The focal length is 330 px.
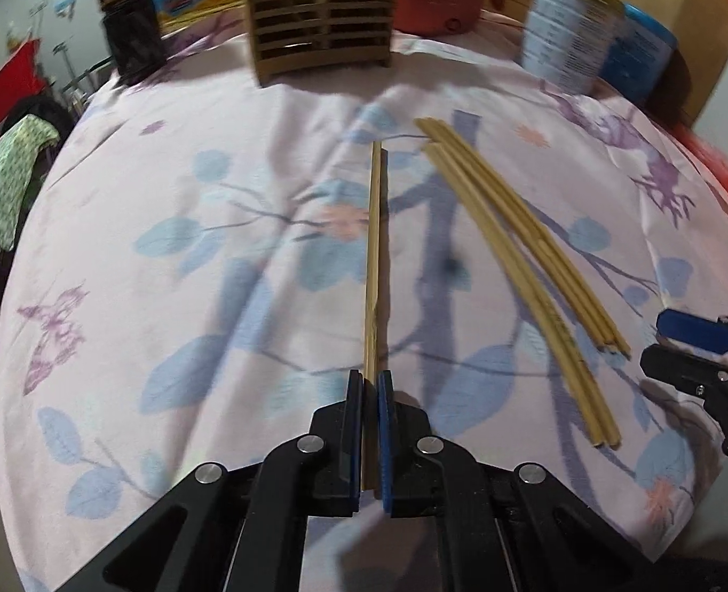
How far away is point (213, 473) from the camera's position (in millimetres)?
65

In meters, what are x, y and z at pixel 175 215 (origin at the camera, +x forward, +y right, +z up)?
(0.174, -0.116, 0.049)

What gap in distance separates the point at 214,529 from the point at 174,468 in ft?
0.258

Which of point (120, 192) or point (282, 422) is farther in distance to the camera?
point (120, 192)

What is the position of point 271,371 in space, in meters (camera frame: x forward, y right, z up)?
(0.134, -0.039, -0.032)

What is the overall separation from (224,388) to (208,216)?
0.102 meters

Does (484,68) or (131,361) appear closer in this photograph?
(131,361)

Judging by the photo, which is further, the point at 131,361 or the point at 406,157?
the point at 406,157

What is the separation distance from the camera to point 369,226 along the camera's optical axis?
173mm

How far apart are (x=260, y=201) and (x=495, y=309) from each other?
0.468ft

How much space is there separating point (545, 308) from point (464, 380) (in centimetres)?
6.1

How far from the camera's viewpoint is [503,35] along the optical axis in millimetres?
376

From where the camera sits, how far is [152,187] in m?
0.187

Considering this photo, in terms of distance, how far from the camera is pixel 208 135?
21.5cm

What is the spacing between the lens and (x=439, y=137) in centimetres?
21.6

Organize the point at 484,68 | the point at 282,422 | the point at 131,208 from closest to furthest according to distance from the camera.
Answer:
the point at 282,422, the point at 131,208, the point at 484,68

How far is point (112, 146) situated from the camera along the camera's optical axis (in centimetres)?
21.6

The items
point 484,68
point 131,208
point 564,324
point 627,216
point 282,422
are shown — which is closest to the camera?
point 282,422

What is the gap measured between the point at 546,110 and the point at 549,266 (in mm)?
223

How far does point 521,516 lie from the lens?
5.5 cm

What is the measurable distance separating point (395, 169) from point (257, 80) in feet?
0.592

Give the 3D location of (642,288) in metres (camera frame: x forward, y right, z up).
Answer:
(0.166, 0.192, 0.006)

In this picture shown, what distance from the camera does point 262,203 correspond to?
0.180 metres
